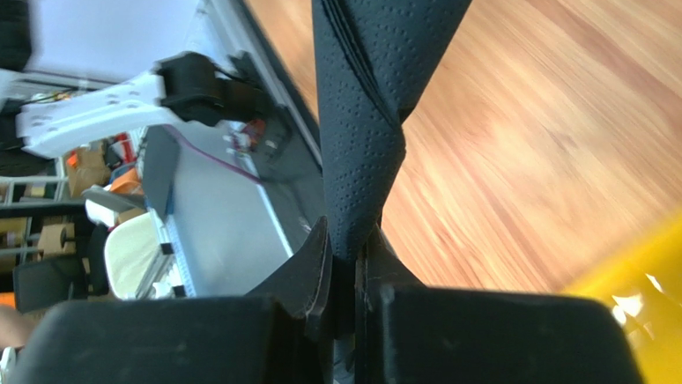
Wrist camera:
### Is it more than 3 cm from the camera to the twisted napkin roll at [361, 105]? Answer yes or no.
yes

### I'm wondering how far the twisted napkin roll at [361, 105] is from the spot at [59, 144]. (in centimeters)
around 58 cm

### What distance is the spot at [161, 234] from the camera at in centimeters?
around 93 cm

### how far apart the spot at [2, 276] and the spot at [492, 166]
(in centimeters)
around 533 cm

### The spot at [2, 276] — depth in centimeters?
around 404 cm

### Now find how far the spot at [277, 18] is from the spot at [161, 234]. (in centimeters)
around 62 cm

